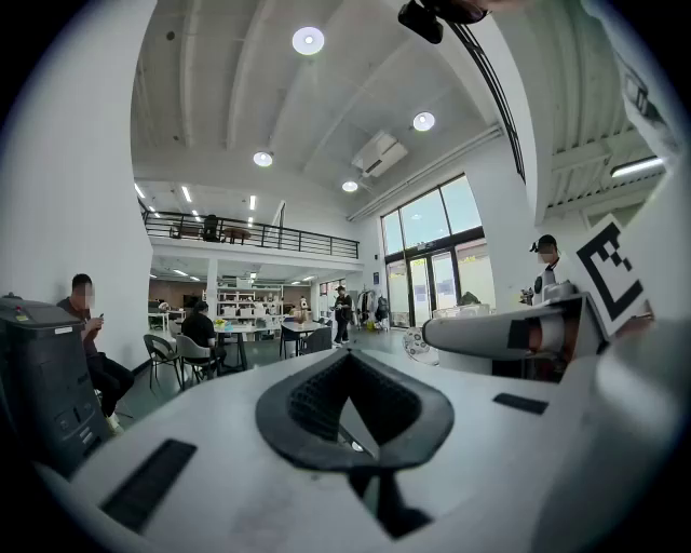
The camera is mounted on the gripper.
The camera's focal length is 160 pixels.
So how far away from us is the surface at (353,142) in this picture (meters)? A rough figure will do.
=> 4.09 m
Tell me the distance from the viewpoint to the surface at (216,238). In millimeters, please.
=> 3810 mm
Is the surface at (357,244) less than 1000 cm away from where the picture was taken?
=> yes
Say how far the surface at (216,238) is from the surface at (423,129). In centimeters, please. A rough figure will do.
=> 601 cm
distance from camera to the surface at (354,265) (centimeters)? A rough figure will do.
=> 625 cm
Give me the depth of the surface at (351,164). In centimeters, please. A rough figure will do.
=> 493 cm
